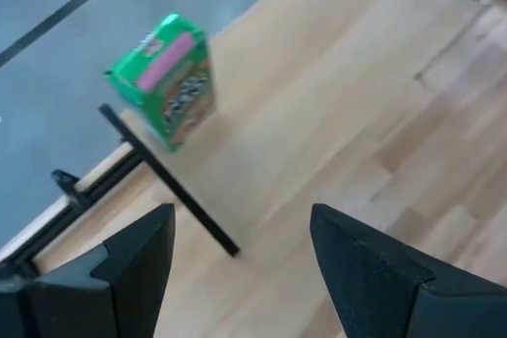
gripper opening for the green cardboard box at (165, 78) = 7cm
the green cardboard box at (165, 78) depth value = 23cm
